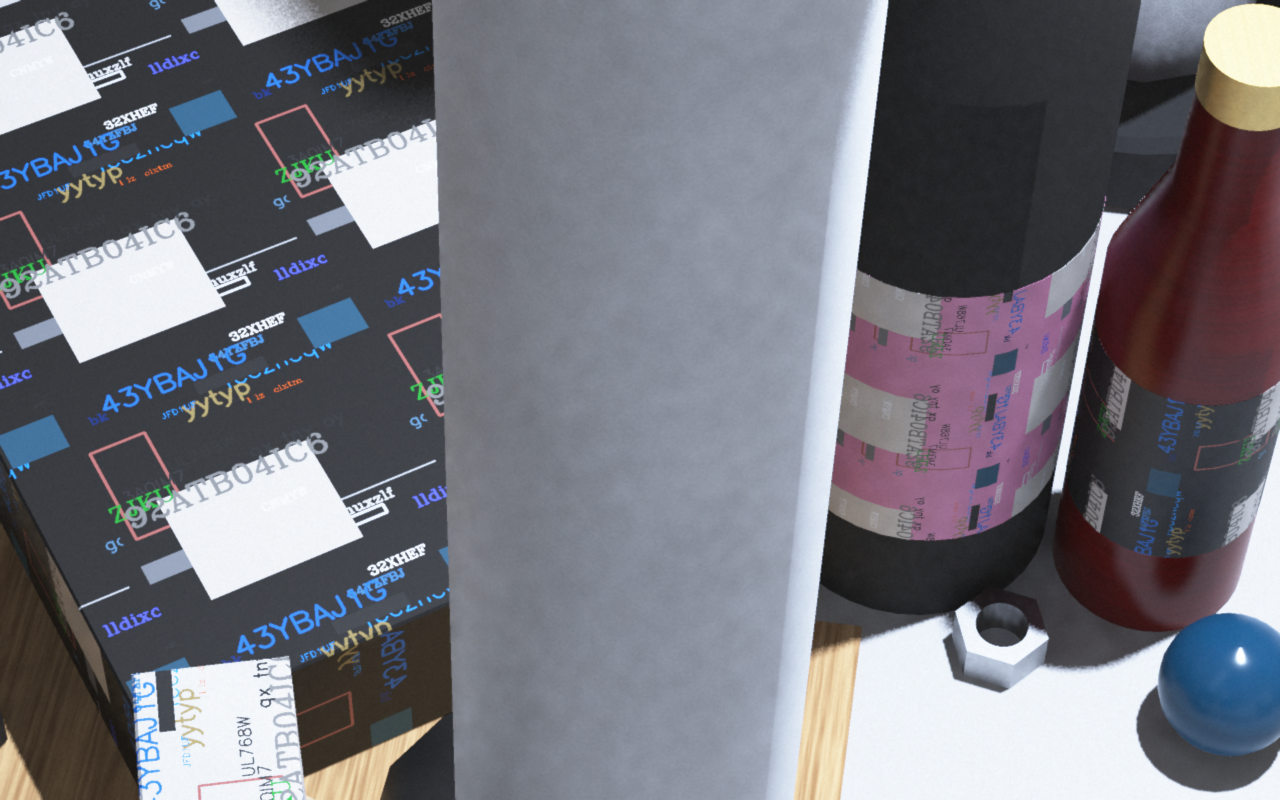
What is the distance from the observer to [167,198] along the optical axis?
3.583 ft

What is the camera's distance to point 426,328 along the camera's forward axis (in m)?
1.061

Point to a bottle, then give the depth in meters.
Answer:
(1184, 358), 0.962 meters

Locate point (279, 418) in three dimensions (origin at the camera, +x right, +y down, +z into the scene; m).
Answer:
(-0.109, 0.006, 1.038)

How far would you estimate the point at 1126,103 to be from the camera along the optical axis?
115.6 centimetres

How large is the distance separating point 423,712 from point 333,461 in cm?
8.1

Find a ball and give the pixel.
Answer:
(1223,684)

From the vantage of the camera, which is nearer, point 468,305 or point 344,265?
point 468,305

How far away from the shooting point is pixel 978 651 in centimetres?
104.5

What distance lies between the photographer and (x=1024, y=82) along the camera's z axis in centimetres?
88.5

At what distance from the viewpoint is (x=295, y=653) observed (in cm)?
98.6

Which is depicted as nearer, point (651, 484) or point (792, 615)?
point (651, 484)

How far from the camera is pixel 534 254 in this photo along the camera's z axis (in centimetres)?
59.6

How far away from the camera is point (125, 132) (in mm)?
1109

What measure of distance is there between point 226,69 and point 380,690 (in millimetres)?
233

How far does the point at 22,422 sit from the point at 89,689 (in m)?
0.084

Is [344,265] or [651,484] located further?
[344,265]

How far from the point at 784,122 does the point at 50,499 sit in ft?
1.631

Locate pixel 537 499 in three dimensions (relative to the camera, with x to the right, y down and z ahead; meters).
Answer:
(-0.019, 0.019, 0.651)
